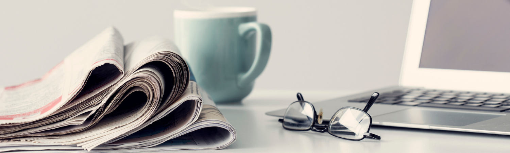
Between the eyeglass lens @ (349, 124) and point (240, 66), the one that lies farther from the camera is point (240, 66).
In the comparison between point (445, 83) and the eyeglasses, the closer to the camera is the eyeglasses.
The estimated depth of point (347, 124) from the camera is 0.562 meters.
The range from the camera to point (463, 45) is 0.737 meters.
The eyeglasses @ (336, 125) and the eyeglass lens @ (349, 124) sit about 0.016 meters from each other.
